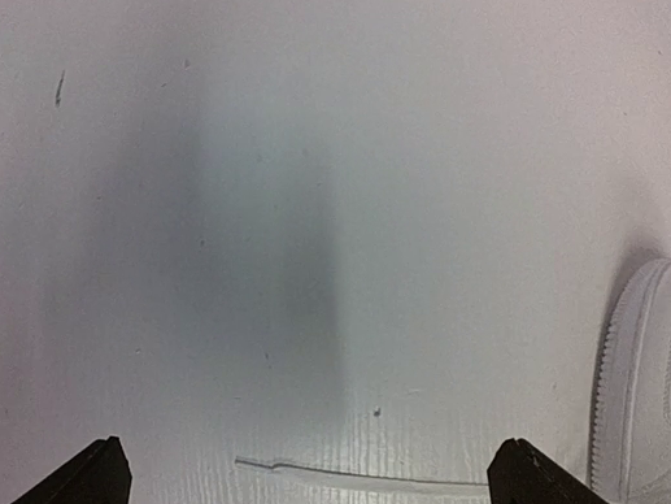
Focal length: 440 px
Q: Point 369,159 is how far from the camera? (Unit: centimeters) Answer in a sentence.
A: From where the picture was taken, point 369,159 is about 24.1 cm away.
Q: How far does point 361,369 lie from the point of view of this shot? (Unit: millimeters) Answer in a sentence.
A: Point 361,369 lies at roughly 218 mm from the camera.
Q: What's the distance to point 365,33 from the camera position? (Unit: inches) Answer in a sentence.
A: Point 365,33 lies at roughly 10.2 in from the camera.
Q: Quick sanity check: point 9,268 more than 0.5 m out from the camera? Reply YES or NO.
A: NO
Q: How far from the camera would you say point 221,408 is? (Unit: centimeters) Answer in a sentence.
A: Measured from the camera, point 221,408 is 20.4 cm away.
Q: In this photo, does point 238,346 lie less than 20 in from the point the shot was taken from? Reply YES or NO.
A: YES
